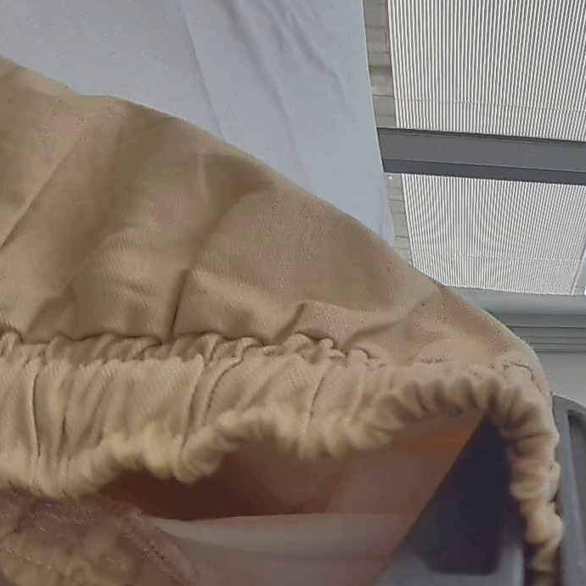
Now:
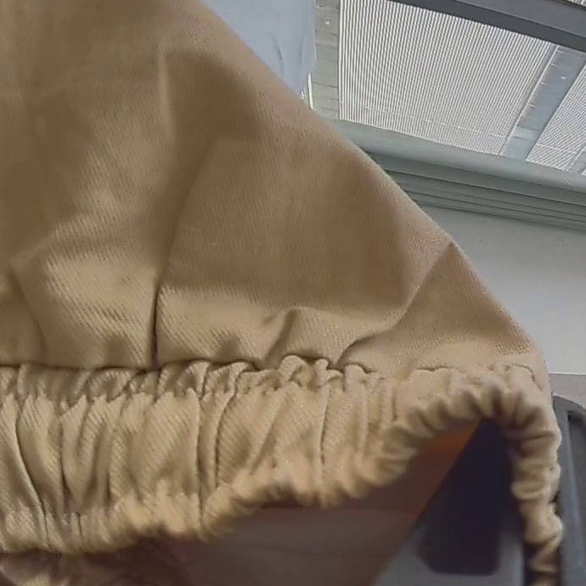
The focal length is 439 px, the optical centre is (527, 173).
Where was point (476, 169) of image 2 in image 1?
[555, 312]
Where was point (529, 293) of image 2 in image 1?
out of view
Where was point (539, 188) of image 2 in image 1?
out of view
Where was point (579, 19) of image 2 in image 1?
out of view
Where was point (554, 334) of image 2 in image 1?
out of view
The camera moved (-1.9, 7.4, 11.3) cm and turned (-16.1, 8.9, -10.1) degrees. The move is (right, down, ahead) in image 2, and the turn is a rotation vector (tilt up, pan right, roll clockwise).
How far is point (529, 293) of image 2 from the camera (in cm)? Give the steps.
Match in image 1: out of view, so can't triangulate
Depth ≈ 213.4 cm
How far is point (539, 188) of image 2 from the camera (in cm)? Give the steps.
Match in image 1: out of view, so can't triangulate
Depth ≈ 202.6 cm
